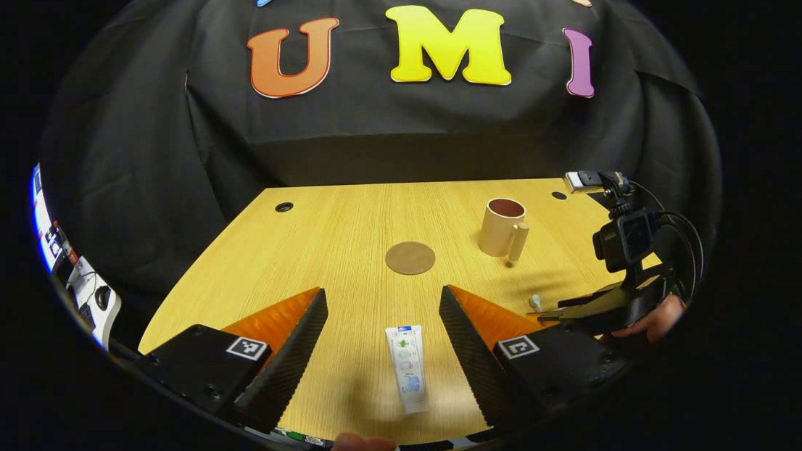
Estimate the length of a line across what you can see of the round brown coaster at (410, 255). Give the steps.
Actual size ~ 8.4 cm
Opposite edges: (385, 258), (434, 258)
Size in the image = 434 - 385 = 49 px
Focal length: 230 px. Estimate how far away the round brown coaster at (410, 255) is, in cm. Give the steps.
Depth = focal length * actual size / size in the image = 230 * 8.4 / 49 = 39.4 cm
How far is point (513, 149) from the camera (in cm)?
62.5
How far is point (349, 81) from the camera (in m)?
0.568
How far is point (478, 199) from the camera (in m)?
0.568
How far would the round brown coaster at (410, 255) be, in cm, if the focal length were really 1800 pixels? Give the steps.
Depth = focal length * actual size / size in the image = 1800 * 8.4 / 49 = 308.6 cm
